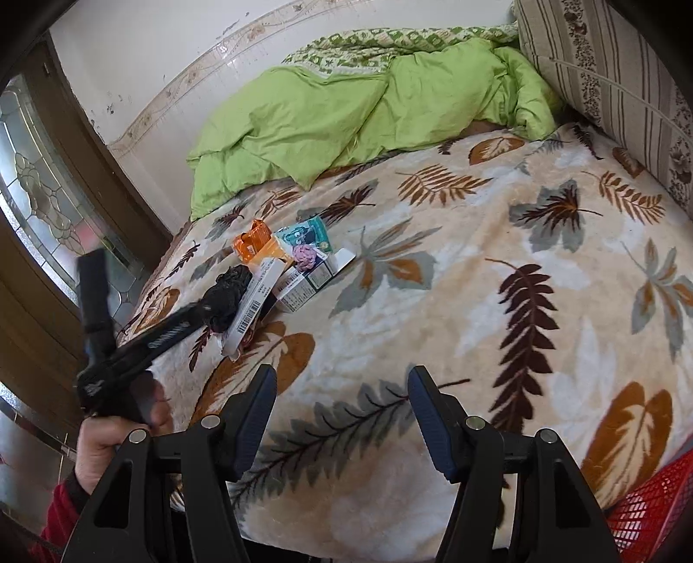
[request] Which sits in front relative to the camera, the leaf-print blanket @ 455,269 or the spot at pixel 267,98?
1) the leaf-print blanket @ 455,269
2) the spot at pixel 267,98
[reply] 1
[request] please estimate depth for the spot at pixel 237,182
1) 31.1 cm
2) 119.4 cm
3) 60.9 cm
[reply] 3
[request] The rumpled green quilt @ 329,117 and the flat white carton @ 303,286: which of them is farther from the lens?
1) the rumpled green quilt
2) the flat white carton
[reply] 1
